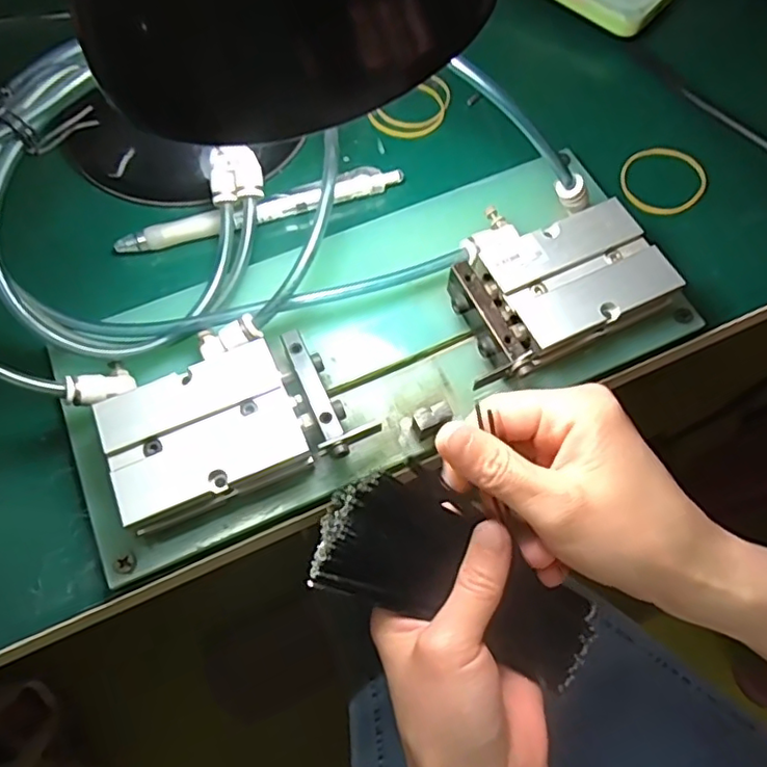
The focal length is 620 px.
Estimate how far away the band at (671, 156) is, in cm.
33.1
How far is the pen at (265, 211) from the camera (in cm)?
31.5
